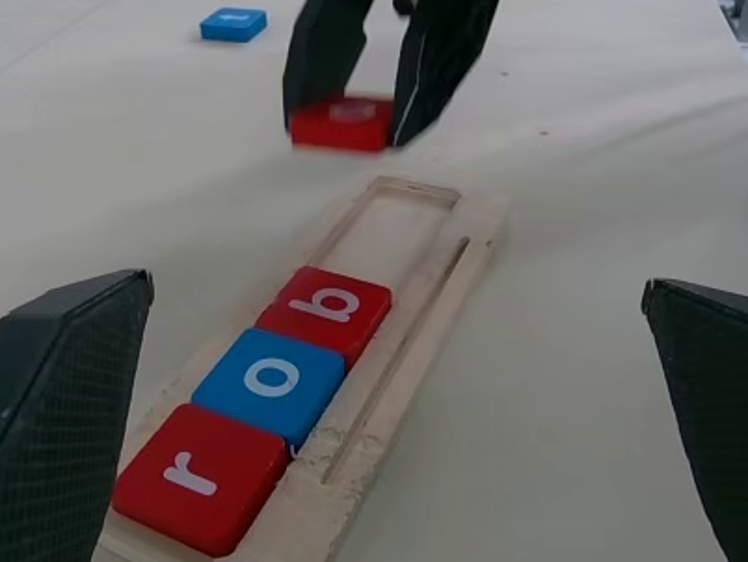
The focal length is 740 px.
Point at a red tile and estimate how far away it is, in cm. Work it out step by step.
Pixel: (196, 484)
Edges: (172, 536), (226, 419)
Span in pixels = sqrt((226 - 172)**2 + (536 - 419)**2) = 129 px
Actual span ~ 3.3 cm
Distance from the camera = focal length * actual span / span in pixels = 740 * 3.3 / 129 = 18.9 cm
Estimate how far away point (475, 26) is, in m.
0.233
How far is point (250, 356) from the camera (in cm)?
21.6
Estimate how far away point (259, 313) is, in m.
0.247
